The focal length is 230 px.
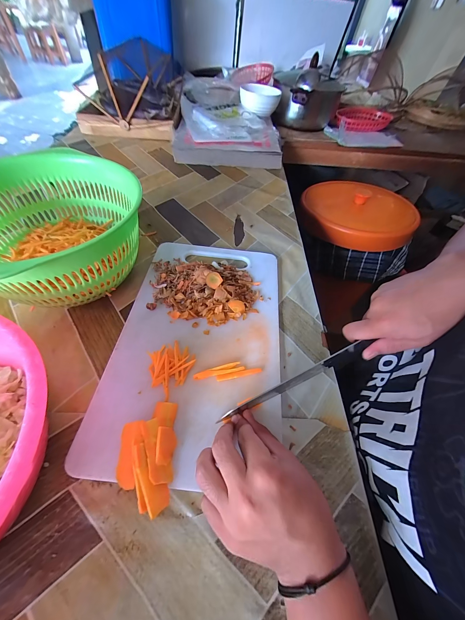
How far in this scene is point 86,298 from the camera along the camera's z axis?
11.12 inches

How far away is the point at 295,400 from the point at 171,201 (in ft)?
1.45

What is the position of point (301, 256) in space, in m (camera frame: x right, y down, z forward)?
(0.122, -0.096, 0.417)

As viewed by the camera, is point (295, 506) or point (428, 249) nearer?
point (295, 506)

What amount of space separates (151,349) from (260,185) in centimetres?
47.1

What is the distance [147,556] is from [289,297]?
0.32 metres

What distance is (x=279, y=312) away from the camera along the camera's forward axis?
0.33m

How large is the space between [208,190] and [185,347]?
1.328 ft

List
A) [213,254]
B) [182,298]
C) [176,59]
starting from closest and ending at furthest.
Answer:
[182,298], [213,254], [176,59]

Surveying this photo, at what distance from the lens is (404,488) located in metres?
0.17

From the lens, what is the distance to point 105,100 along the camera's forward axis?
2.221 feet

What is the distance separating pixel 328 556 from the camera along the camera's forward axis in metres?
0.16

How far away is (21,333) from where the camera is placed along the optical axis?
0.20 metres

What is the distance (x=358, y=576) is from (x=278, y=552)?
0.290 ft

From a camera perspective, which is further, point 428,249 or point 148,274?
point 428,249

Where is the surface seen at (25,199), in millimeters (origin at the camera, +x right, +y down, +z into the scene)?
(-289, -154, 328)

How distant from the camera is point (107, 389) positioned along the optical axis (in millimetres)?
251

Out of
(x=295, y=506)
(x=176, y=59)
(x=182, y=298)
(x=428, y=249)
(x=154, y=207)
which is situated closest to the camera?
(x=295, y=506)

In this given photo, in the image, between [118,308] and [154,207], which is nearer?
[118,308]

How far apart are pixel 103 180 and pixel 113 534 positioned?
404 mm

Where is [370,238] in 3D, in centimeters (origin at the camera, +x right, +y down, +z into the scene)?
(35.7, -18.6, 60.9)

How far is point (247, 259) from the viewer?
1.288ft

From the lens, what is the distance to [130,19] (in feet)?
2.33
